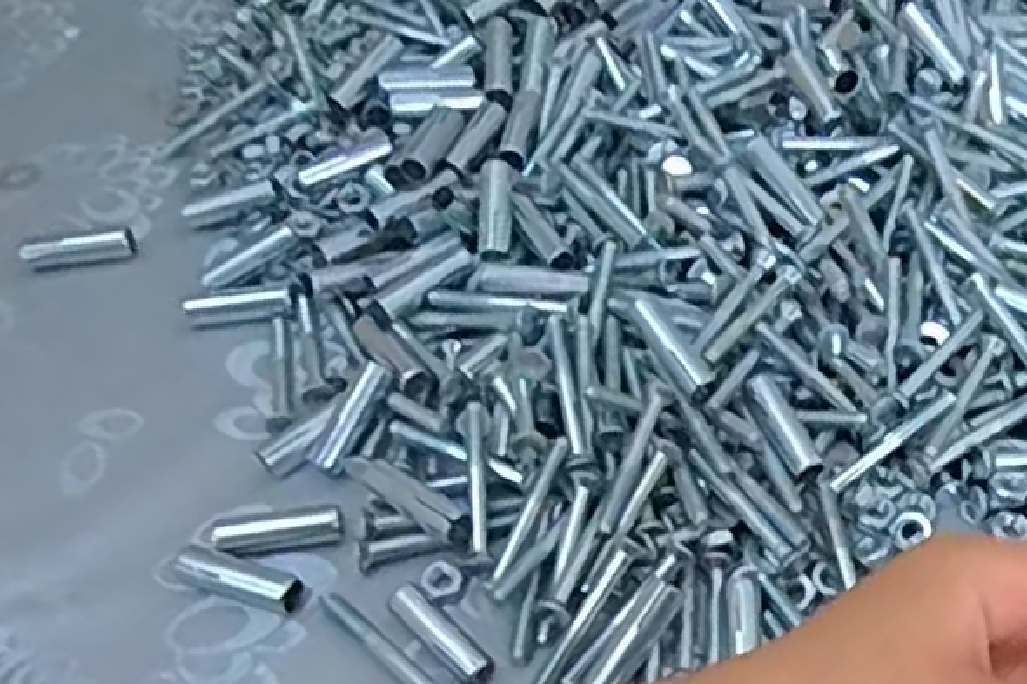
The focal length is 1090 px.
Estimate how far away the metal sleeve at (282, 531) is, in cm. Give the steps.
Endpoints: (203, 540), (344, 525)
Actual span ≈ 4.6 cm
Apparent span = √((344 - 203)² + (540 - 525)²) = 142 px
Distance = focal length · actual span / apparent span = 1090 · 4.6 / 142 = 35.3 cm
